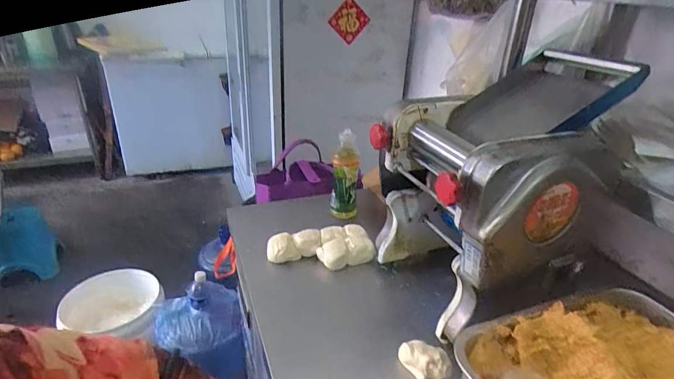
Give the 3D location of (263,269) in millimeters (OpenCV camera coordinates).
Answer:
(-164, 178, 905)

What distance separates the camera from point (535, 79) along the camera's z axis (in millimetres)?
797

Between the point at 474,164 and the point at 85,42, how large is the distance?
248.6 cm

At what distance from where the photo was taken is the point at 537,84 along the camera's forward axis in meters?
0.798

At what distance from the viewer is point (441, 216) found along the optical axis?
0.853 m

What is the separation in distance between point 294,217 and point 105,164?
6.626 ft

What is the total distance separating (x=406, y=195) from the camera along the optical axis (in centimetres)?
80.2

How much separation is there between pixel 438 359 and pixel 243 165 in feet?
6.897

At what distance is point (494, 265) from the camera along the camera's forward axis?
0.570 meters

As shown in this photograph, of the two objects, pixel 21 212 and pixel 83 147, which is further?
pixel 83 147

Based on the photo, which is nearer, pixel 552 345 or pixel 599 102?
pixel 552 345

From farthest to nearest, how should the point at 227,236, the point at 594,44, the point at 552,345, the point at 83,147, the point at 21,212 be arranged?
1. the point at 83,147
2. the point at 21,212
3. the point at 227,236
4. the point at 594,44
5. the point at 552,345

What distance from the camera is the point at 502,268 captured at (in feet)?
1.905

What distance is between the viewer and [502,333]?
541mm

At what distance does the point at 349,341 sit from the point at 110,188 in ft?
7.603

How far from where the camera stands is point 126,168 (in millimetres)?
2651

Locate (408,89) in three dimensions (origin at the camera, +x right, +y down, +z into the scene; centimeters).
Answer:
(31.3, -44.2, 178.8)

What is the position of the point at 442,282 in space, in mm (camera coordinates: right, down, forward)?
(217, 192, 840)

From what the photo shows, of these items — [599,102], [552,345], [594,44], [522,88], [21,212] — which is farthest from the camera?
[21,212]

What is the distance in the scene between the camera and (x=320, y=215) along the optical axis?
1.066 m

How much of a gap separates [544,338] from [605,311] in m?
0.148

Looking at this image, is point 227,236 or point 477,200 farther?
point 227,236

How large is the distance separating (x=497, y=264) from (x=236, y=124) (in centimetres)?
209.9
